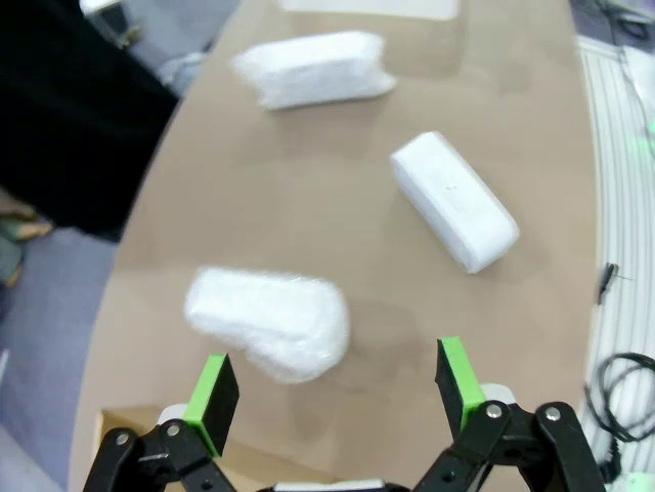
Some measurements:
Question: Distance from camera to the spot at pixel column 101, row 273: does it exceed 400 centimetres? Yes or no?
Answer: no

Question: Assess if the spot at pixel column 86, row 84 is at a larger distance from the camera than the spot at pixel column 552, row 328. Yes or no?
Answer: yes

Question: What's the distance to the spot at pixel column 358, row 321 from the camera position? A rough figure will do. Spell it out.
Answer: thirty-eight centimetres

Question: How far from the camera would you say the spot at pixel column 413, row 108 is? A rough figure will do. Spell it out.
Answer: forty-four centimetres

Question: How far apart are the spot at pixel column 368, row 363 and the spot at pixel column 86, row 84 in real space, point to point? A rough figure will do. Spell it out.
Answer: fifty-seven centimetres

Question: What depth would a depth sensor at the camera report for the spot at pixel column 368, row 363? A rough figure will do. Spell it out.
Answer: thirty-six centimetres

